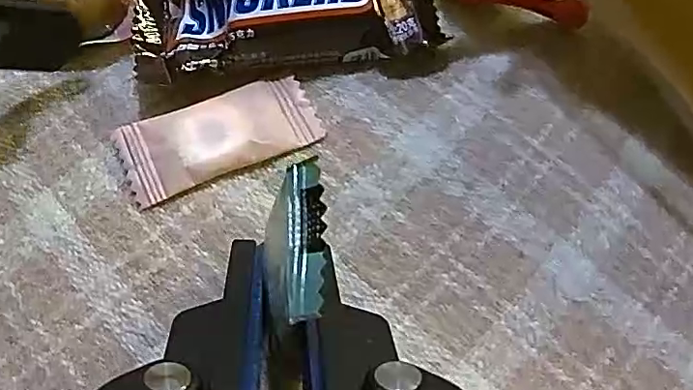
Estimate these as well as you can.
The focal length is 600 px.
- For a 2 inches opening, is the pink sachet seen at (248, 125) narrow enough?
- Yes
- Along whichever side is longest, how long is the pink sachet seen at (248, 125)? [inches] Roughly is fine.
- Roughly 2 inches.
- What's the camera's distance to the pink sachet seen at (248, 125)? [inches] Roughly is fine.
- The camera is 6 inches from the pink sachet seen at (248, 125).
